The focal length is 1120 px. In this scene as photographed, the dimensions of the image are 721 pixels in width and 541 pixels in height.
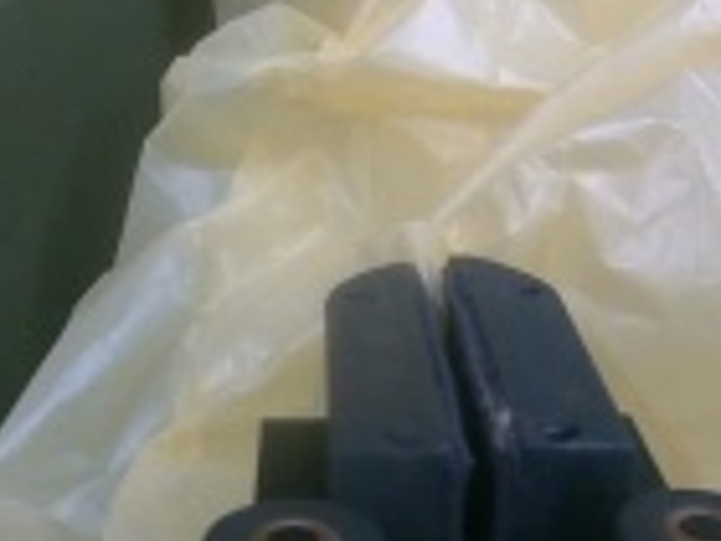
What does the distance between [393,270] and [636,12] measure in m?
0.056

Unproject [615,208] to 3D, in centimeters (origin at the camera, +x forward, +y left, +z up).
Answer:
(12.5, -2.8, 0.7)

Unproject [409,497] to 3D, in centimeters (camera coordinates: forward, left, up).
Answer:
(7.8, -0.3, -1.6)

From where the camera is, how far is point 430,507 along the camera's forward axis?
3.08 inches

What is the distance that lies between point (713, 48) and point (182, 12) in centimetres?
8.7

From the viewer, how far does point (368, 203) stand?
0.424 feet

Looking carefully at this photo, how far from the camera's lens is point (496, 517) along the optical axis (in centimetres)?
7.9

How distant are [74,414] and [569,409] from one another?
58 millimetres

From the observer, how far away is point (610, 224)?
125 mm

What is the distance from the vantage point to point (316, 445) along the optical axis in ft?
0.284

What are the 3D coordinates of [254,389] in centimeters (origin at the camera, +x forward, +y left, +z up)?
(11.2, 1.1, -1.2)

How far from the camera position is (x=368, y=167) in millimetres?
132

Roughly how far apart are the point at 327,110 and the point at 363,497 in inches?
2.57

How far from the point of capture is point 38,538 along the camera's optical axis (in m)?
0.112

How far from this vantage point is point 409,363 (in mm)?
90

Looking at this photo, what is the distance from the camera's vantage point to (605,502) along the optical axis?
3.12 inches

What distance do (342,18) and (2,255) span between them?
7.5 cm

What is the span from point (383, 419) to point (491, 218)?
0.048 m
